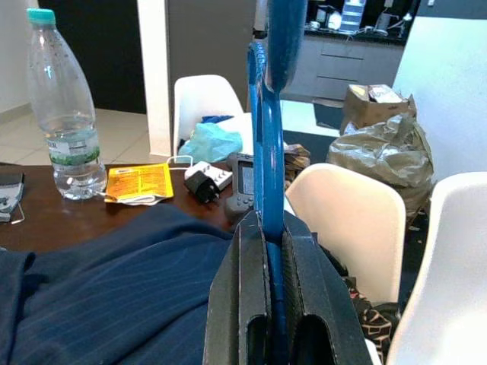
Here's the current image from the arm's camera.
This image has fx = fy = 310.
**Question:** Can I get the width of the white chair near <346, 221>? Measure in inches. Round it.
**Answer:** About 10 in.

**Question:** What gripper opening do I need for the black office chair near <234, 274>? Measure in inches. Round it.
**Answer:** Not in the image.

